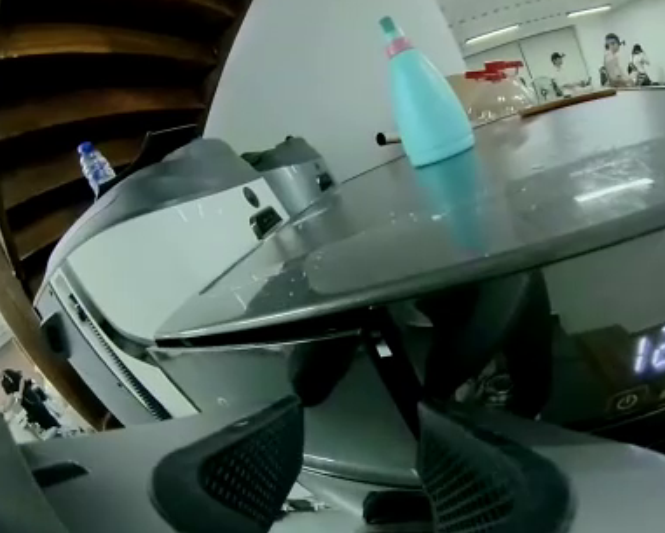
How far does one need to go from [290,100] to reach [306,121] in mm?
160

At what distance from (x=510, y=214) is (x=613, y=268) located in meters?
0.048

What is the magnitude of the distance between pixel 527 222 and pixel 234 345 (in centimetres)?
13.4

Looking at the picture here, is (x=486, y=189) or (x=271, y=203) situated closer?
(x=486, y=189)

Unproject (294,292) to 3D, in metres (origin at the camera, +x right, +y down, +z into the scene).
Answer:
(-0.017, 0.012, 0.117)

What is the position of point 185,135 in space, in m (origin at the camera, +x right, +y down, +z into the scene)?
(-0.359, -0.310, 0.563)

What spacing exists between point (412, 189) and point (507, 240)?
0.329ft

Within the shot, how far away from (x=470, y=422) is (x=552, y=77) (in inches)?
206.84

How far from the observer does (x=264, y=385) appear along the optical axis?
4.72 inches

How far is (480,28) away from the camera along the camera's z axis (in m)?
2.776

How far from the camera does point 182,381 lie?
15.6 cm

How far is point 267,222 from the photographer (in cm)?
61.7

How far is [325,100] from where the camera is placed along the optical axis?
1.389m

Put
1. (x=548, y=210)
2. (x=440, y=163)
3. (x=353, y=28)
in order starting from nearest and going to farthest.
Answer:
(x=548, y=210), (x=440, y=163), (x=353, y=28)

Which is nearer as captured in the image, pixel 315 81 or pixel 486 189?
pixel 486 189

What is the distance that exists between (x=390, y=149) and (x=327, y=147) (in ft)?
1.247

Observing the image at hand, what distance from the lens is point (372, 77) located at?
4.193 feet

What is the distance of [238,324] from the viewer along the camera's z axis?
0.392 feet

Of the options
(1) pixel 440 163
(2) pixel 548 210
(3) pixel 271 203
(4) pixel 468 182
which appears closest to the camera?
(2) pixel 548 210

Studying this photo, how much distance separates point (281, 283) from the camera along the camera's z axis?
13.2cm

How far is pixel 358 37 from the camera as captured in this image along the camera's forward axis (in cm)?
118.1

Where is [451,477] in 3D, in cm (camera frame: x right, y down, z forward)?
(3.6, 6.9, 6.6)

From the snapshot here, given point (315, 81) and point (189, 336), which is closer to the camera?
point (189, 336)
